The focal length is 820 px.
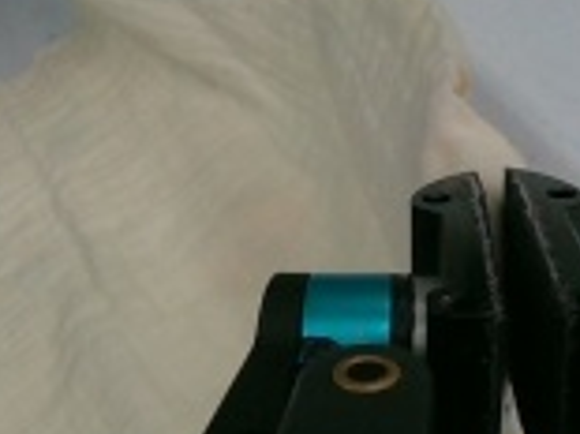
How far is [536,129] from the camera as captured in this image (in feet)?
0.745

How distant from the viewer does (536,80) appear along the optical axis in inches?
9.39

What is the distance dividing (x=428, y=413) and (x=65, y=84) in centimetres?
29.2

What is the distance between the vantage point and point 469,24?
0.866 feet

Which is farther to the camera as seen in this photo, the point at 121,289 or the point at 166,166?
the point at 166,166

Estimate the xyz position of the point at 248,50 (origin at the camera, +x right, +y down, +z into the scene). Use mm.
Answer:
(-12, -53, 264)

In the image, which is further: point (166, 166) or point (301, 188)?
point (166, 166)

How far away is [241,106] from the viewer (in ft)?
0.895

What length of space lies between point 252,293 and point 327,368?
6.35 inches

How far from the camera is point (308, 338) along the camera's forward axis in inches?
3.22

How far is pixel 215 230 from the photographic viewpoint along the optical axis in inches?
9.85

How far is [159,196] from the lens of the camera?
26.9 centimetres

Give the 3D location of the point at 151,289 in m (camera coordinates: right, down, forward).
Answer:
(-0.039, 0.021, 0.246)

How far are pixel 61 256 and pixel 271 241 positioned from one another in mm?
74

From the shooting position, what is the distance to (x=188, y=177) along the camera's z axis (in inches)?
10.58

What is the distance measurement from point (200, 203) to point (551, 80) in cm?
11.4

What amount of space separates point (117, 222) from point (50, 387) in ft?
0.186

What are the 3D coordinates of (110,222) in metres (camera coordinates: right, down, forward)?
(-0.056, 0.002, 0.271)

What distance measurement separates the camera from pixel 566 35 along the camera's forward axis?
0.245m

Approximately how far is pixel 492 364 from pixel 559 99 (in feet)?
0.570
